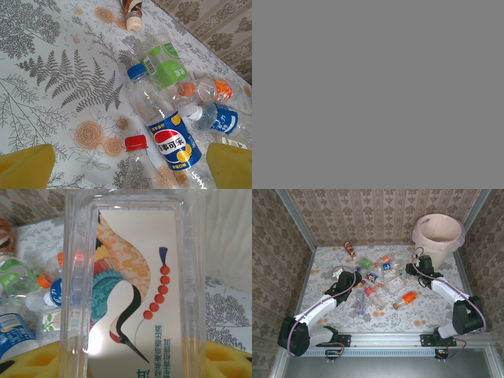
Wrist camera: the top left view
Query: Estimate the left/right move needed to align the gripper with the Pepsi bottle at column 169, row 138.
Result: 5.9 centimeters to the right.
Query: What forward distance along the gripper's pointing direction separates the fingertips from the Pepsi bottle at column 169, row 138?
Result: Approx. 10.4 centimeters.
